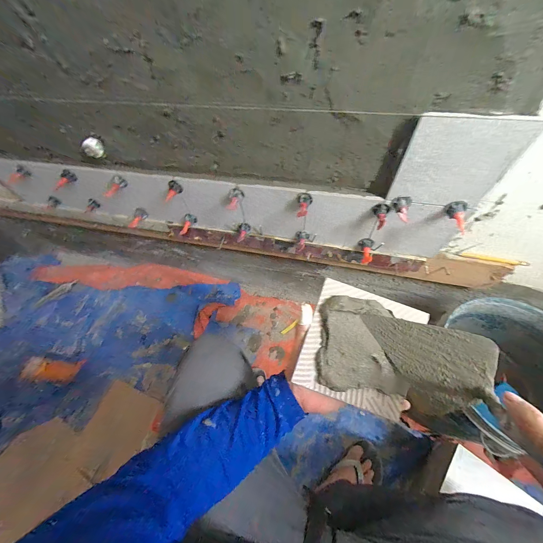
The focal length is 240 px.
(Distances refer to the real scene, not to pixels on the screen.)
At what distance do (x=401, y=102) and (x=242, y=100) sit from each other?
9.35 inches

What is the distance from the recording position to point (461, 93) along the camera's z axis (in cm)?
30.6

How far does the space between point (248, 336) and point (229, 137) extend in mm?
651

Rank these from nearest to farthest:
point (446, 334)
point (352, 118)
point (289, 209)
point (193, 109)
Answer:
point (446, 334) < point (352, 118) < point (193, 109) < point (289, 209)

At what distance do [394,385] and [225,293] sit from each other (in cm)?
73.8

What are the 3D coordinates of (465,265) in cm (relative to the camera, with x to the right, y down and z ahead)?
(45.9, -1.4, 56.4)

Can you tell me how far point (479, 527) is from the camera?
1.170 ft

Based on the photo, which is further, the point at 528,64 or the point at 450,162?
the point at 450,162

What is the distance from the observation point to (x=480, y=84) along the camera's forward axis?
29.7cm

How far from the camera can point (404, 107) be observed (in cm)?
33.8

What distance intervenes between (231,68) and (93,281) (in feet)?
3.386

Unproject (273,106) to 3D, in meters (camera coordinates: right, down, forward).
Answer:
(0.003, -0.260, 0.375)

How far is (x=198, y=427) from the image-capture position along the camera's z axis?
0.324m

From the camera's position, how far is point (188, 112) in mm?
428

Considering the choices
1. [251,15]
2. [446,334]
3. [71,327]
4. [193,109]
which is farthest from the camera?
[71,327]

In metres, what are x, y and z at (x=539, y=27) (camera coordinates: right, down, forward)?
(0.285, -0.259, 0.253)

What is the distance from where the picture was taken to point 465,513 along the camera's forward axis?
368mm

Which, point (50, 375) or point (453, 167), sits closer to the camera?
point (453, 167)

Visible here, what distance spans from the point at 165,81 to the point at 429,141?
42.9 cm

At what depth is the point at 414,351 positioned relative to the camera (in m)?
0.285

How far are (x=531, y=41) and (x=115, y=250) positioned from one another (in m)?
1.149

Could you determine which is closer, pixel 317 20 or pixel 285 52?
pixel 317 20

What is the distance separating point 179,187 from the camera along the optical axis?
54.3cm
